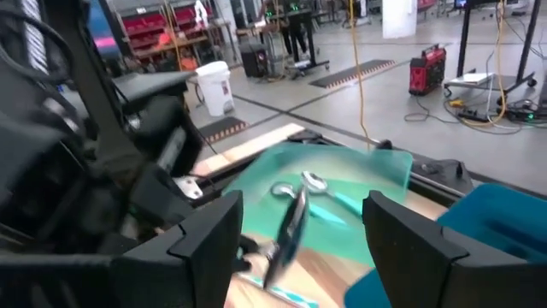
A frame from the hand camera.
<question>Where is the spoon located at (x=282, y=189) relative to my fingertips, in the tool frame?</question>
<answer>left by 2 millimetres, down by 184 millimetres, forward by 361 millimetres</answer>
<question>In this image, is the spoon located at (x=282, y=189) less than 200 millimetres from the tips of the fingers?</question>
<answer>nope</answer>
